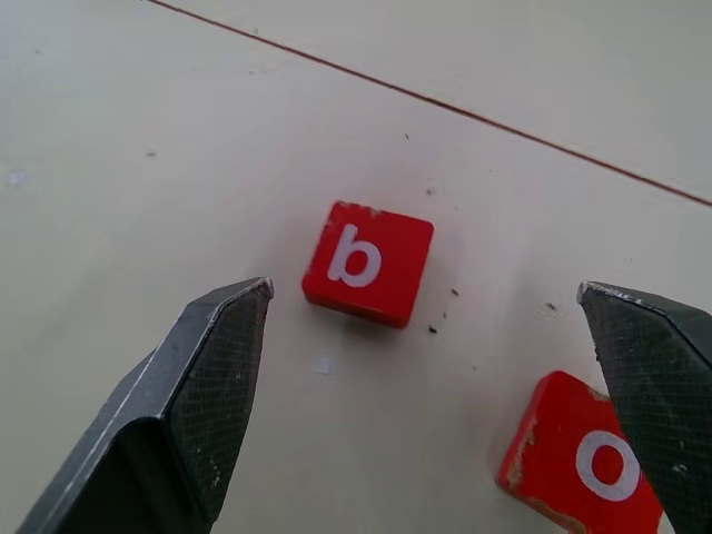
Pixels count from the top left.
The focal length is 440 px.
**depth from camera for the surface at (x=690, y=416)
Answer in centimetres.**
approximately 6.7 centimetres

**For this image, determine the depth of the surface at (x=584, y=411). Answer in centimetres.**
approximately 9.9 centimetres

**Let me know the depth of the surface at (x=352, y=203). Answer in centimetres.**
approximately 12.2 centimetres

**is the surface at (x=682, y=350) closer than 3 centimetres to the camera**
no

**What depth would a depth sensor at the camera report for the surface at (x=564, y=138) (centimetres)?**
approximately 14.7 centimetres

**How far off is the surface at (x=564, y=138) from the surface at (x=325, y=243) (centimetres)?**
approximately 9.2 centimetres

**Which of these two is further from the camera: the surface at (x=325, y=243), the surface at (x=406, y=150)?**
the surface at (x=406, y=150)

